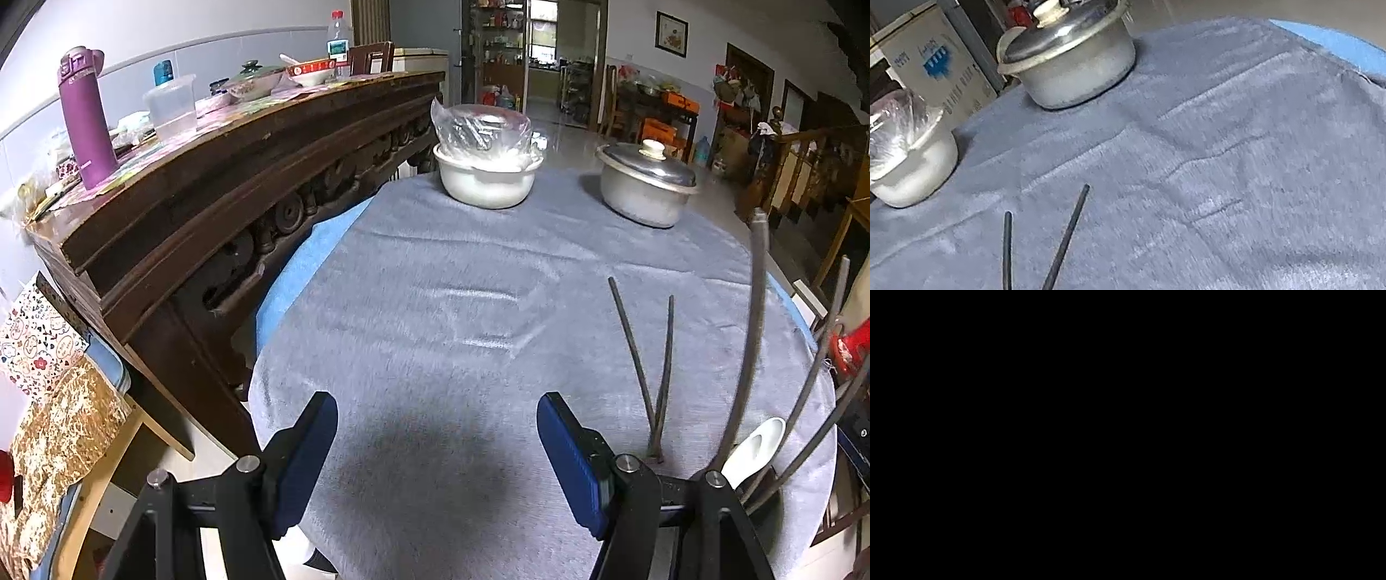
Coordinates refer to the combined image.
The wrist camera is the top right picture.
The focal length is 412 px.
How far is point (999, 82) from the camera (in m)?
2.886
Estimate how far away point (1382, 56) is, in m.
0.346
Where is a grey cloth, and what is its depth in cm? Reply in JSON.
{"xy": [1288, 229], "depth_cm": 25.9}
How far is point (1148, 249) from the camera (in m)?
0.308
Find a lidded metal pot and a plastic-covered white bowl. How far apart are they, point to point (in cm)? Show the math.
Lidded metal pot: pixel (1067, 62), depth: about 51.9 cm
Plastic-covered white bowl: pixel (913, 159), depth: about 53.8 cm
Offset across the image: about 25.1 cm
Depth offset = 53.8 - 51.9 = 1.9 cm
Total distance = sqrt(offset across the image^2 + depth offset^2) = sqrt(25.1^2 + 1.9^2) = 25.2 cm
